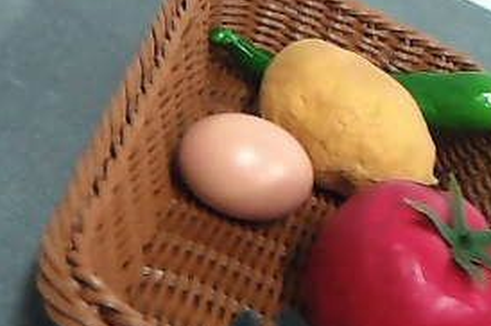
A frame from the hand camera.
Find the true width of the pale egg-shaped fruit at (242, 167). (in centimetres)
4.2 centimetres.
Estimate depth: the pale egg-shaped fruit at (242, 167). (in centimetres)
32.7 centimetres.
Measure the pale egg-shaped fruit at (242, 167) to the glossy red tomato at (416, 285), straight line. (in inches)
3.5 inches.
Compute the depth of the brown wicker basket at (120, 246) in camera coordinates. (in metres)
0.284 metres.
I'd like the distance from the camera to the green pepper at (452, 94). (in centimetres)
42.0 centimetres.
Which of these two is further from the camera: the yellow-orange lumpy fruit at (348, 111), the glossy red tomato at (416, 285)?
The yellow-orange lumpy fruit.
